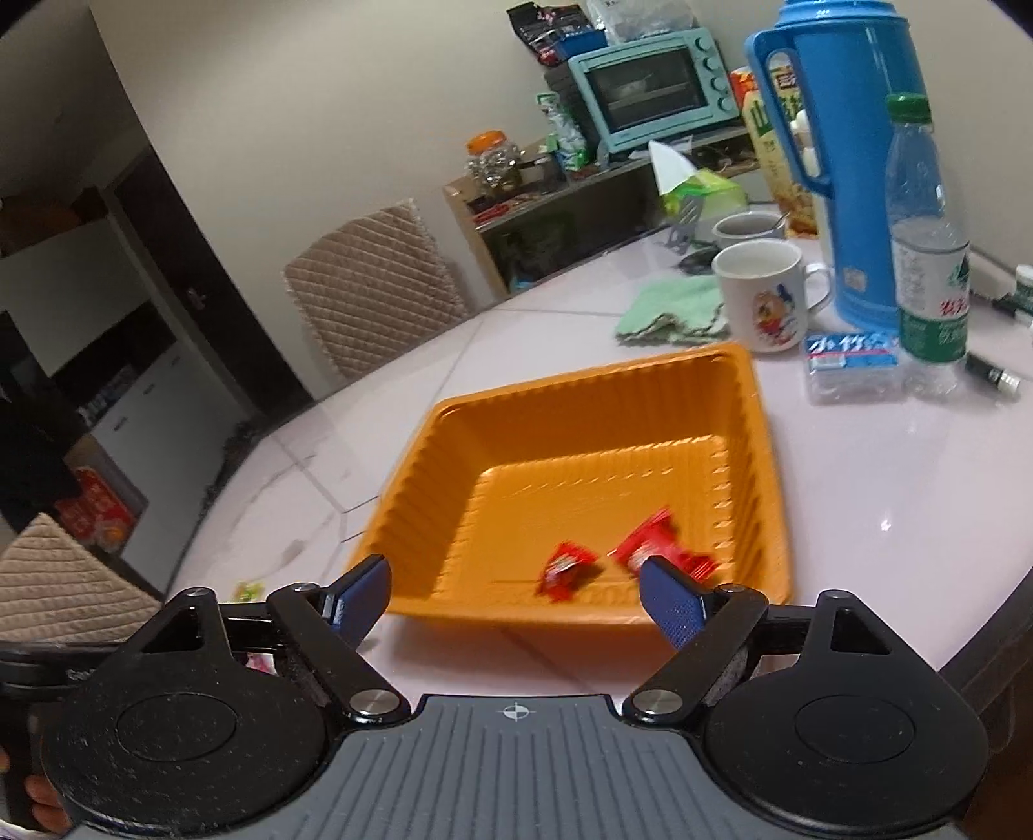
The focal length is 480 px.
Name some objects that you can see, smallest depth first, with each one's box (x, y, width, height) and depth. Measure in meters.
red candy wrapper: [610, 508, 106, 74]; 0.285 m
clear plastic box: [802, 331, 103, 73]; 0.290 m
red candy wrapper: [537, 542, 61, 60]; 0.299 m
white mug: [713, 239, 114, 114]; 0.339 m
orange plastic basket: [352, 344, 439, 281]; 0.393 m
green cloth: [616, 275, 111, 69]; 0.456 m
white mug: [712, 210, 76, 39]; 0.484 m
plastic jar: [467, 130, 55, 68]; 1.141 m
beige quilted chair: [284, 200, 186, 182]; 1.236 m

